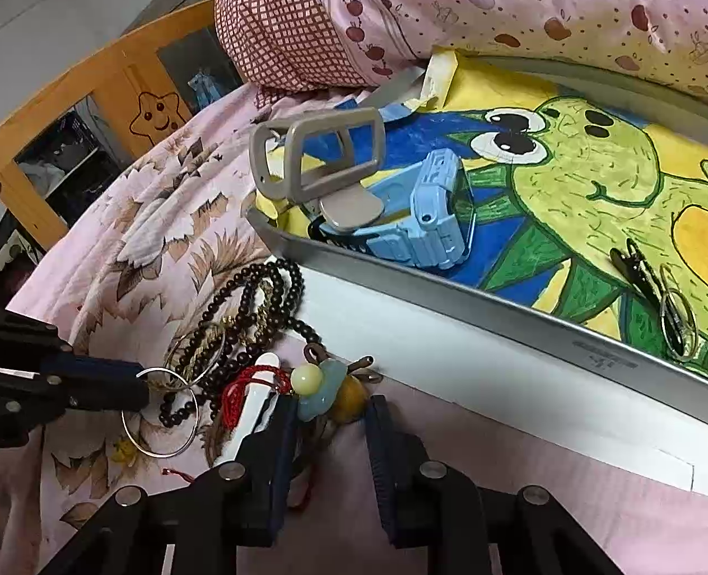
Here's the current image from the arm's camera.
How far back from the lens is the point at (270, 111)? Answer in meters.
Close to 0.364 m.
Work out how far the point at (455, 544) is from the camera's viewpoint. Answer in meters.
Its depth is about 0.050 m.
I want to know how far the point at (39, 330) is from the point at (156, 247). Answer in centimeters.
I'd say 12.9 cm.
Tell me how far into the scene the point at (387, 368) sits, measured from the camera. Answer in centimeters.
13.2 cm or so.
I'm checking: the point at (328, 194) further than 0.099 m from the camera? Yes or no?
yes
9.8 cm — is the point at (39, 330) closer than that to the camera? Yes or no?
no
